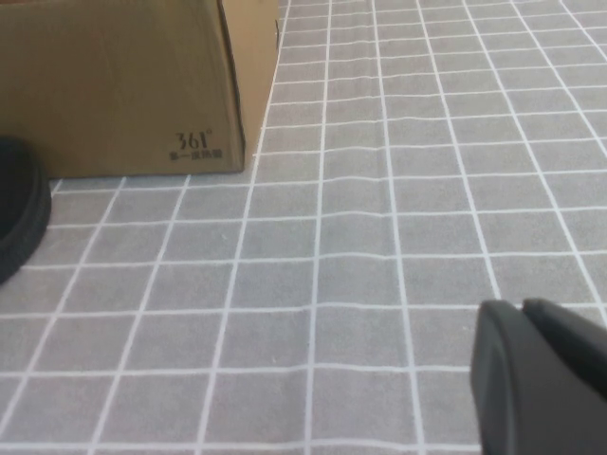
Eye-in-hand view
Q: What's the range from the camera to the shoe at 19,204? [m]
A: Close to 0.374 m.
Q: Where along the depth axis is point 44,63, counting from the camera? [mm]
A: About 365 mm.
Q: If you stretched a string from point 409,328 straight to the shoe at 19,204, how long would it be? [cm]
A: They're about 26.0 cm apart.
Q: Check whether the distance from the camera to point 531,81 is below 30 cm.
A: no
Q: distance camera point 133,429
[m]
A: 0.260 m, roughly.
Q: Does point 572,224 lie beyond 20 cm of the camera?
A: yes
